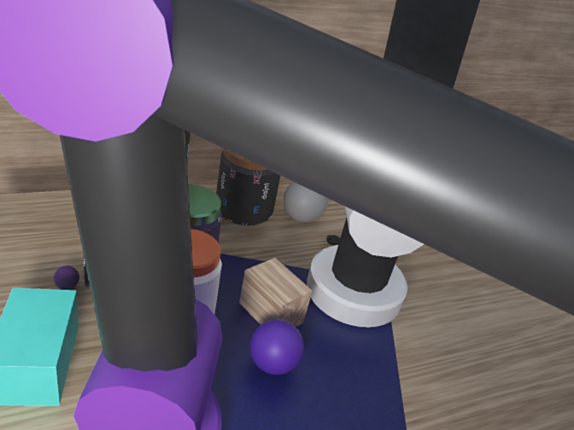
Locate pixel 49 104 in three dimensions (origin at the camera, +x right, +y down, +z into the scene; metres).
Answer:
(-0.114, -0.053, 0.259)

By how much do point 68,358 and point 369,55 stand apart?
439 millimetres

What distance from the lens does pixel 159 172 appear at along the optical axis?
0.308 m

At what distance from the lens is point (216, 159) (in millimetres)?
1128

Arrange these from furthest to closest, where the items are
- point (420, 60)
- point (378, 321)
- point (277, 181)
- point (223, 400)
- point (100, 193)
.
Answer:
point (277, 181)
point (378, 321)
point (223, 400)
point (420, 60)
point (100, 193)

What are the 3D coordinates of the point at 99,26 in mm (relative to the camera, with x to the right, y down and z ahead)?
(-82, -83, 237)

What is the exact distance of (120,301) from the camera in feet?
1.149

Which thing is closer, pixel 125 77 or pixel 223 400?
pixel 125 77

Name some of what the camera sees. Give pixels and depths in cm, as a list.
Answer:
- ball (66,277): 60.9 cm
- jar (245,190): 75.1 cm
- block (32,348): 48.5 cm

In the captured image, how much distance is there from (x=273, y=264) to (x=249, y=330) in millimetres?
81

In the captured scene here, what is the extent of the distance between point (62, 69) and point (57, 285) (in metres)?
0.422

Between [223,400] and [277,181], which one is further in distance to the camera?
[277,181]

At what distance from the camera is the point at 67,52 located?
0.244 m

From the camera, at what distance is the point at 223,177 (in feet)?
2.492

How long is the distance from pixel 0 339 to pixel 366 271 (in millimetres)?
389

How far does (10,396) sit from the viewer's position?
0.489 m

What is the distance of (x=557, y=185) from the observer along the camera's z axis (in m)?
0.225

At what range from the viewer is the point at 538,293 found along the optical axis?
0.818 ft
